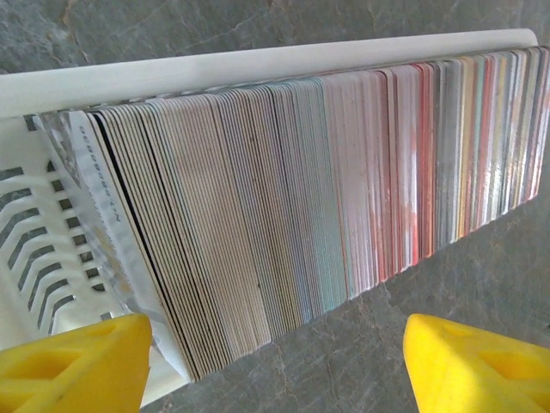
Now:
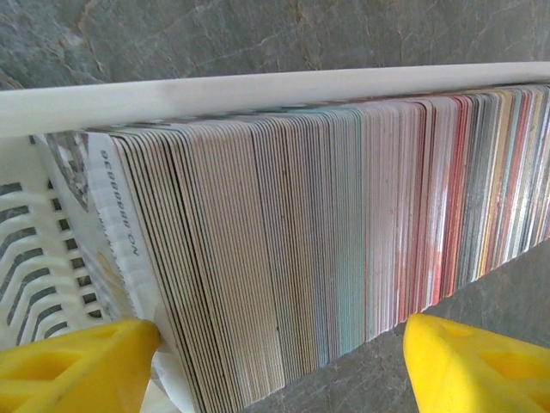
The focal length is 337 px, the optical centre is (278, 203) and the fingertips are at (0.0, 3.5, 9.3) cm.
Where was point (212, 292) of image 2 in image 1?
[192, 251]
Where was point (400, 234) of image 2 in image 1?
[372, 195]
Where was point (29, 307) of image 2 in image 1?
[37, 282]
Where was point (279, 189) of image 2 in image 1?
[248, 154]
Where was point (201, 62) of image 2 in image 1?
[180, 48]
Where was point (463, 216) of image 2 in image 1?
[435, 178]
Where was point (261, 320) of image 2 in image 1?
[242, 278]
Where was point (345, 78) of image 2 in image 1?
[310, 52]
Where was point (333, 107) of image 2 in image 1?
[297, 79]
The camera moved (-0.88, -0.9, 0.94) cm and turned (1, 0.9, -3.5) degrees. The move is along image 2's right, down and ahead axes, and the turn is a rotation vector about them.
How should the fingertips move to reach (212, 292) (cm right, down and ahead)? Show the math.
Match in image 1: (192, 251)
Lens distortion: small
Without the rotation = (192, 251) rotated by (-1, -0.9, 3.5) degrees = (183, 252)
Shift in y = 252 - 292 = -40 px
Pixels from centre = 252 - 203 = 49 px
Depth = (focal length * move down - pixels from centre * move ahead) / shift = (337 * (-0.9) - 49 * 0.94) / (-40) = (-303.3 - 46.06) / (-40) = -349.36 / (-40) = 8.7 cm
Right of the camera = (x - centre x) * depth / focal length = (212 - 278) * 8.7 / 337 = -1.7 cm
Down from the camera = (y - centre y) * depth / focal length = (292 - 203) * 8.7 / 337 = 2.3 cm
From the fingertips = (right, down, depth) - fingertips = (-1.7, 2.3, 8.7) - (0.0, 3.5, 9.3) = (-1.7, -1.2, -0.6) cm
Would the fingertips close on that exact spot? maybe
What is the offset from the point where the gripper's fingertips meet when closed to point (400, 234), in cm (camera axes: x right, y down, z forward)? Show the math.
Match in image 1: (372, 195)
Lens distortion: small
Without the rotation = (372, 195) rotated by (-1, -0.9, 3.5) degrees = (366, 206)
Shift in x = 366 - 400 = -34 px
Pixels from centre = 366 - 278 = 88 px
Depth = (focal length * move right - pixels from centre * move ahead) / shift = (337 * (-0.88) - 88 * 0.94) / (-34) = (-296.56 - 82.72) / (-34) = -379.28 / (-34) = 11.2 cm
Right of the camera = (x - centre x) * depth / focal length = (400 - 278) * 11.2 / 337 = 4.1 cm
Down from the camera = (y - centre y) * depth / focal length = (234 - 203) * 11.2 / 337 = 1.0 cm
From the fingertips = (right, down, depth) - fingertips = (4.1, 1.0, 11.2) - (0.0, 3.5, 9.3) = (4.1, -2.5, 1.9) cm
Would the fingertips close on that exact spot? no
